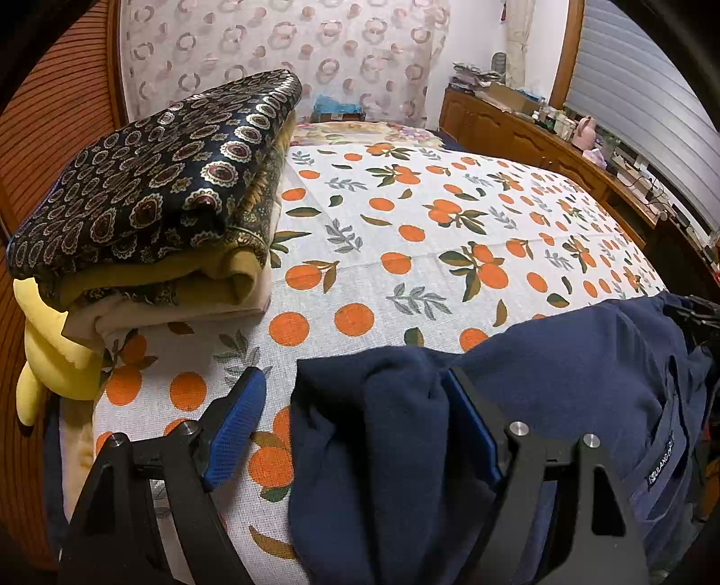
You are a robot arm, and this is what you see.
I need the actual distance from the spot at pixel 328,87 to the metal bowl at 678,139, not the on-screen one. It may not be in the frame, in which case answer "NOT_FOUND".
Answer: NOT_FOUND
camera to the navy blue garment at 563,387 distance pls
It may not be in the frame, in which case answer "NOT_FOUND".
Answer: 11.3 cm.
